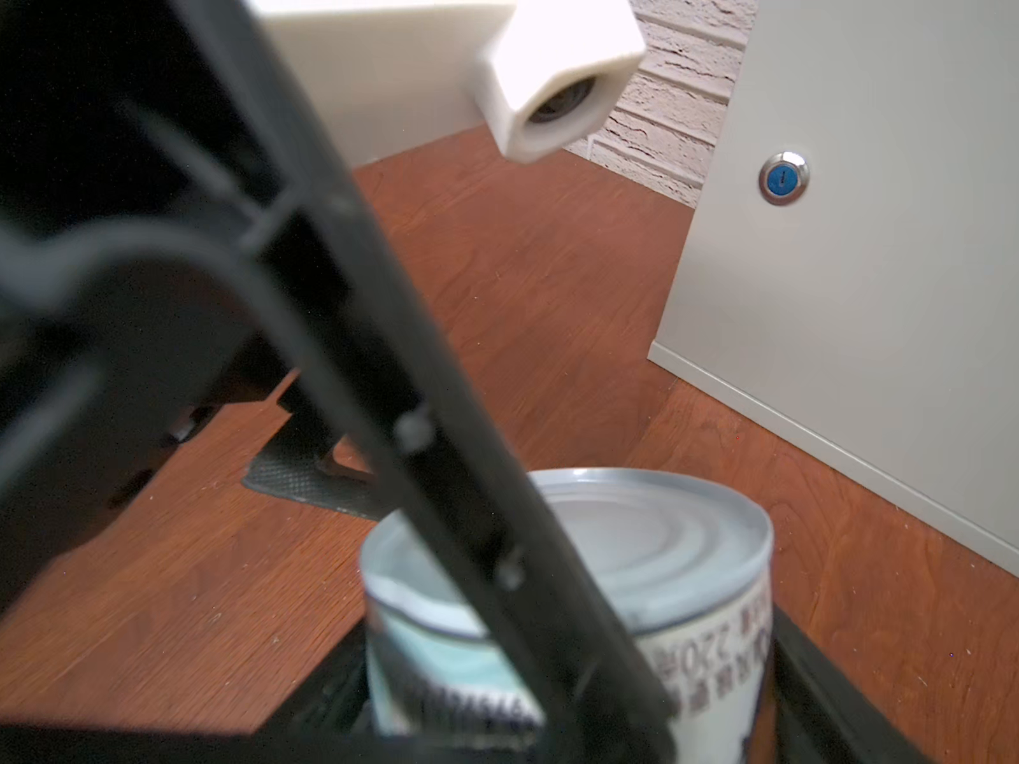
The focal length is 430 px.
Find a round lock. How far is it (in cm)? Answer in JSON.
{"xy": [785, 170], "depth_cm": 23.2}
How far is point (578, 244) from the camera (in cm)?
48.1
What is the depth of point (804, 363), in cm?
29.6
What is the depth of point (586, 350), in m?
0.386
